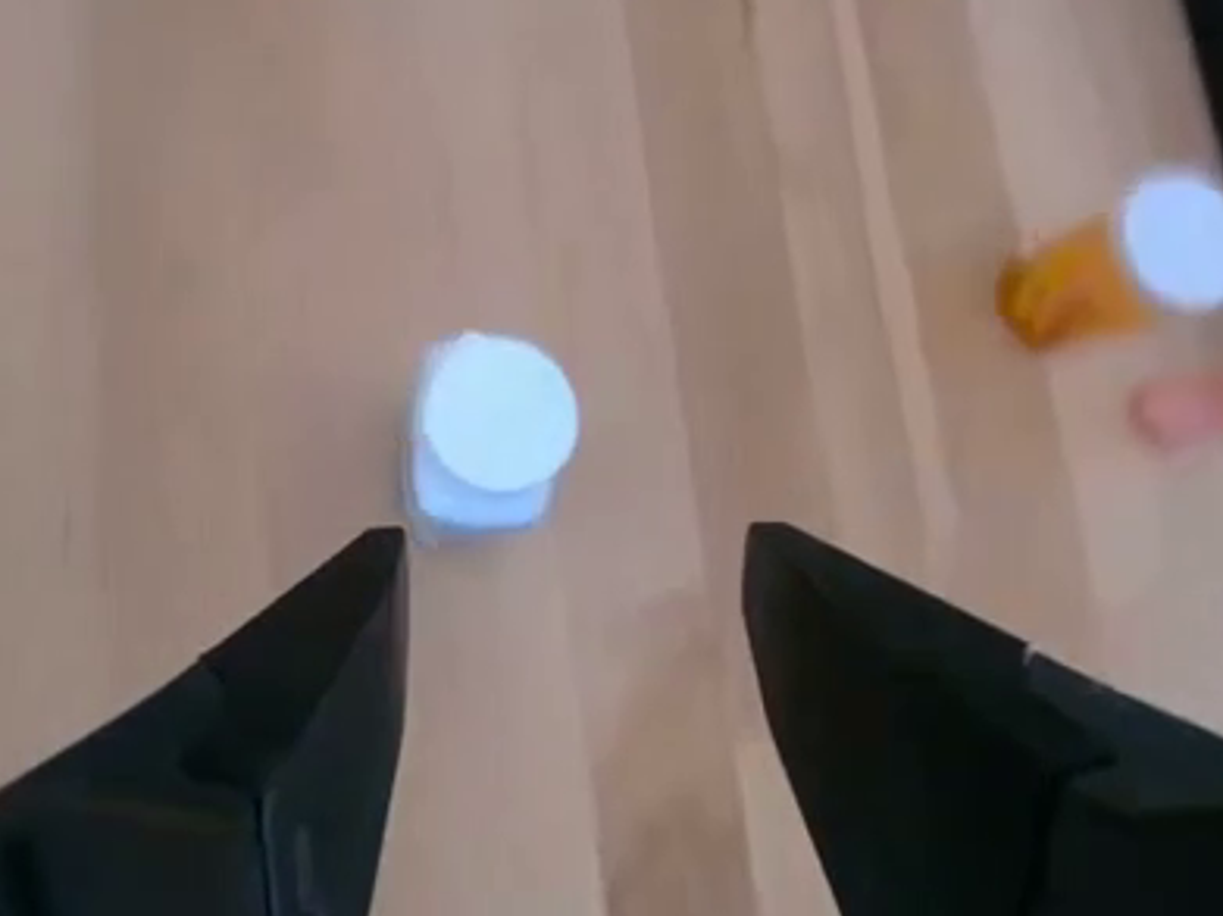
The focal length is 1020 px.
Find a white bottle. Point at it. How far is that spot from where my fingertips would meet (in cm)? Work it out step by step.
Where the fingertips would meet: pixel (586, 573), depth ≈ 10.9 cm
White bottle: pixel (492, 404), depth ≈ 25.1 cm
Ahead = object depth - fingertip depth = 25.1 - 10.9 = 14.2 cm
Right of the fingertips ≈ -1.0 cm
Down from the fingertips ≈ -1.8 cm
Distance = √(ahead² + right² + down²) = √(14.2² + (-1.0)² + (-1.8)²) = 14.3 cm
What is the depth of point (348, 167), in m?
0.344
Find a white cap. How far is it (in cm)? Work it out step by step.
Position in the image: (1187, 229)
Edge pixels: (1154, 172), (1220, 303)
Apparent size = √((1220 - 1154)² + (303 - 172)²) = 147 px
Physical size ≈ 4.5 cm
Depth = focal length × physical size / apparent size = 1020 × 4.5 / 147 = 31.2 cm
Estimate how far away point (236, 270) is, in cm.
33.1
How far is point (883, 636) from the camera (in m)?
0.077
